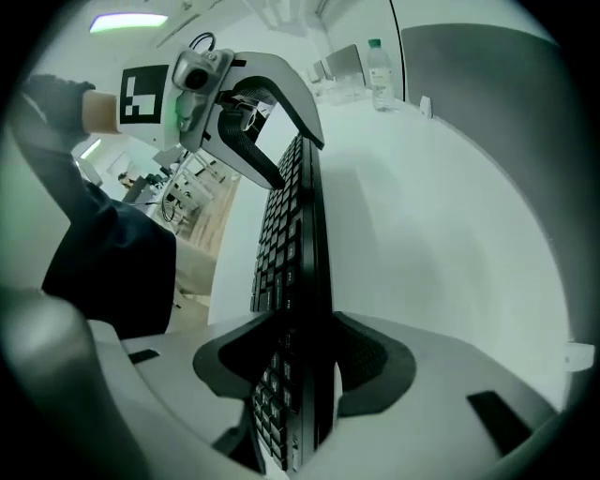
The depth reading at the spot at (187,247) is 0.426 m.
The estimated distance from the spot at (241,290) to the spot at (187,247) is 0.379 m.
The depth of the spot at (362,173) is 0.222 m.
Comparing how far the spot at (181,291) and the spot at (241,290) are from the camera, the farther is the spot at (181,291).
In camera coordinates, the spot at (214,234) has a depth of 1.873 m.
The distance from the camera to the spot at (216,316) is 0.206 m.
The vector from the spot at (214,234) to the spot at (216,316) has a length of 2.019 m.
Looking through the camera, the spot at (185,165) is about 1.917 m away.
